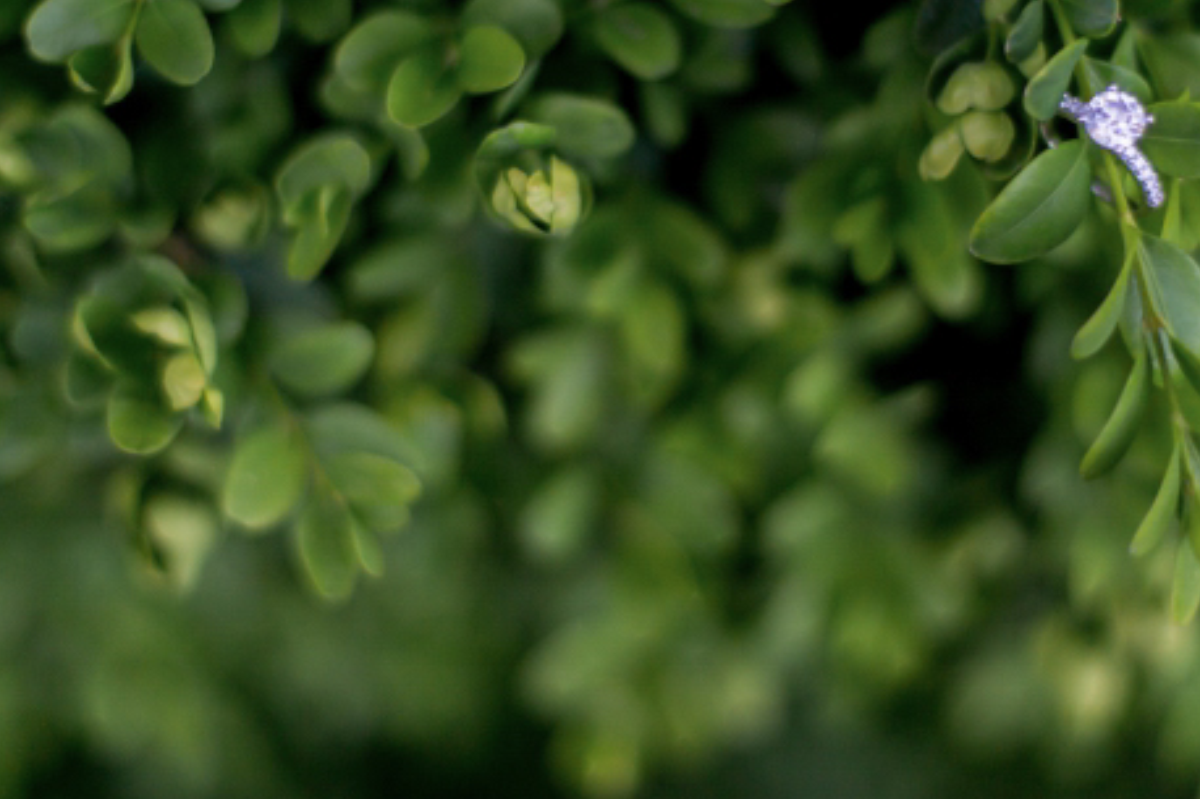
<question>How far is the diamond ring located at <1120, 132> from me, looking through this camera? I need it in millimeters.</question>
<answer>191 mm.</answer>
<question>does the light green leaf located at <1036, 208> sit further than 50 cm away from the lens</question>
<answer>No.</answer>
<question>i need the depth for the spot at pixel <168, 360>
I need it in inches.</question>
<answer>8.8 in.</answer>
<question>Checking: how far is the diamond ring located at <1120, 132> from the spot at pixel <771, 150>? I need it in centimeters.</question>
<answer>7.6 cm.</answer>
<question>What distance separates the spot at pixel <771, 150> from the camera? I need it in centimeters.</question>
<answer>25.6 cm.</answer>
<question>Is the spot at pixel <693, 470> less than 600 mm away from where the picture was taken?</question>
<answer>Yes.</answer>
